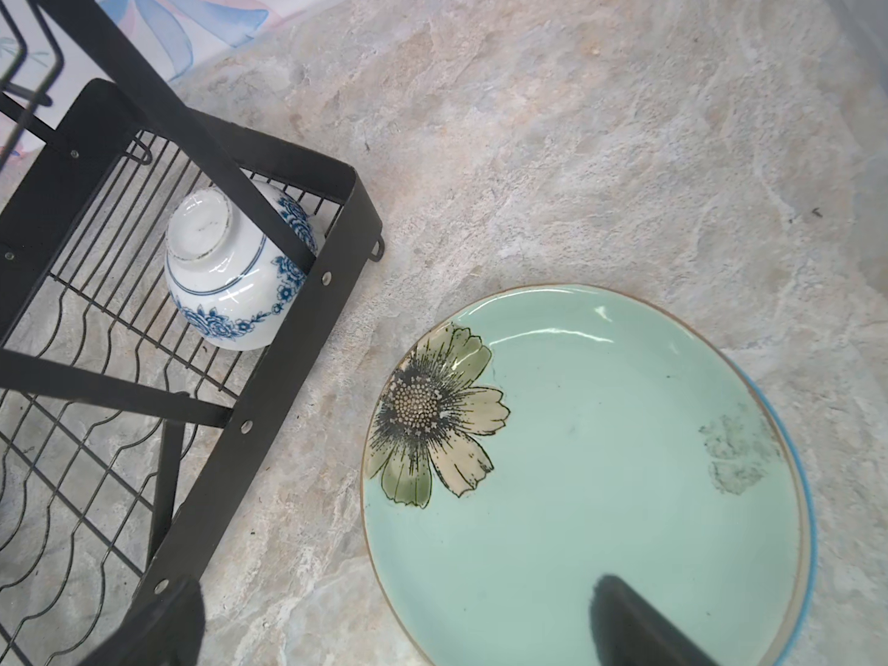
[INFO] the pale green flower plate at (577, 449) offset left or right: Right by 9.8 cm
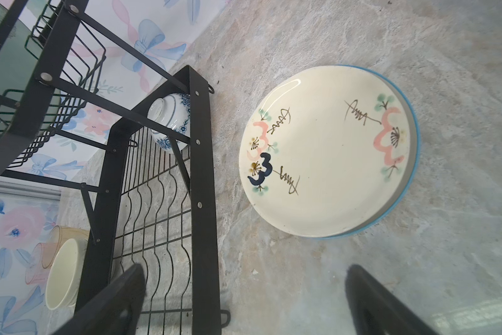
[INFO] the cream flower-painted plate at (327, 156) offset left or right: Right by 10.2 cm
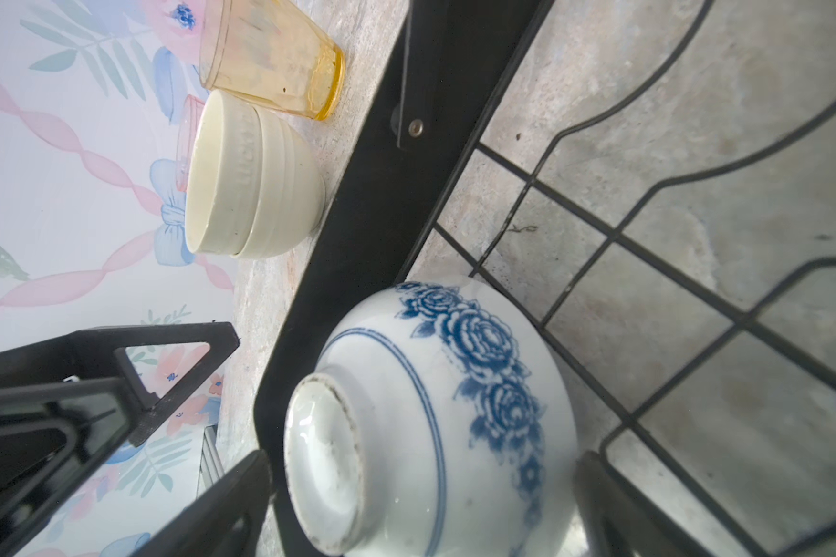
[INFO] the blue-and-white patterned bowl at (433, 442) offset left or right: Right by 0.4 cm
